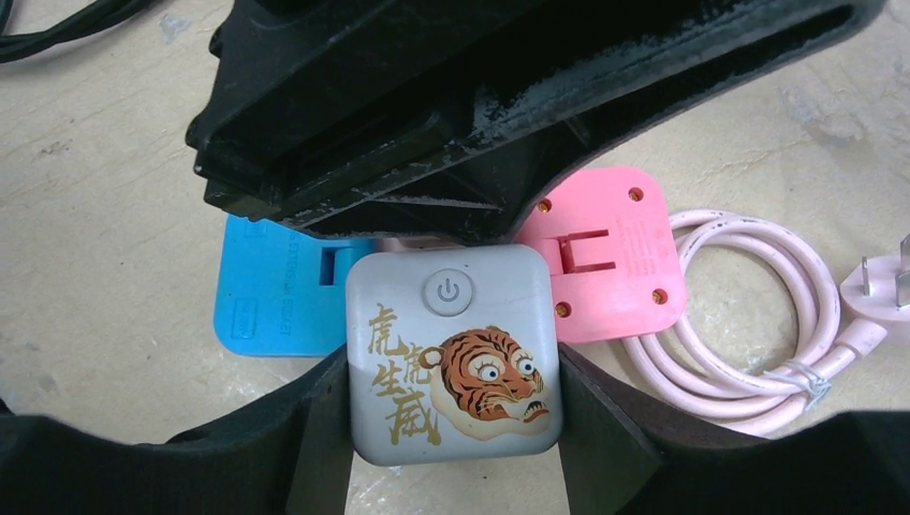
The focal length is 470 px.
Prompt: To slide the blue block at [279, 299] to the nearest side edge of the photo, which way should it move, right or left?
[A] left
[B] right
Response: A

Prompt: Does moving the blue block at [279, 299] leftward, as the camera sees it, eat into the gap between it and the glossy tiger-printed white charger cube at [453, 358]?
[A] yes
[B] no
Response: B

